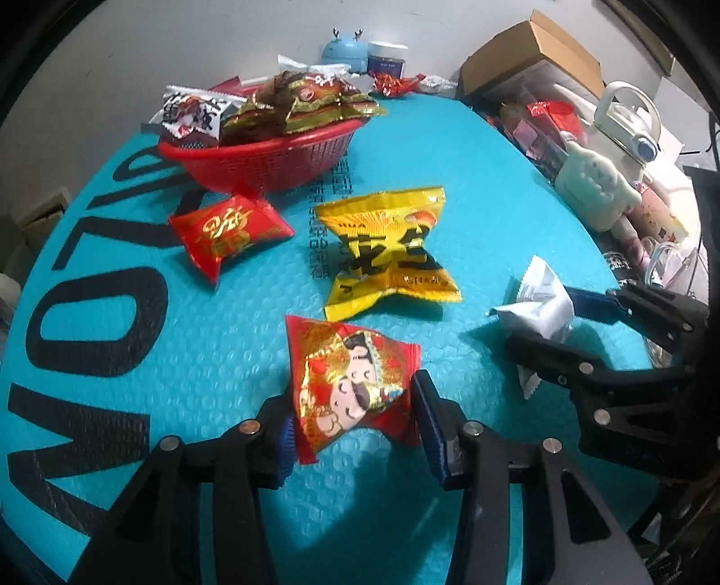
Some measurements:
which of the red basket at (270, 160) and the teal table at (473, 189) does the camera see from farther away the teal table
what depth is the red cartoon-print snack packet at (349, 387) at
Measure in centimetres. 9.5 centimetres, roughly.
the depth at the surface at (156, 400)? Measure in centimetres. Depth: 10.9 centimetres.
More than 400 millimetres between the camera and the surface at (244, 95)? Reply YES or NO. NO.
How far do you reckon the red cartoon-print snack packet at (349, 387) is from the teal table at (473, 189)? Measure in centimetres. Approximately 21.5 centimetres.
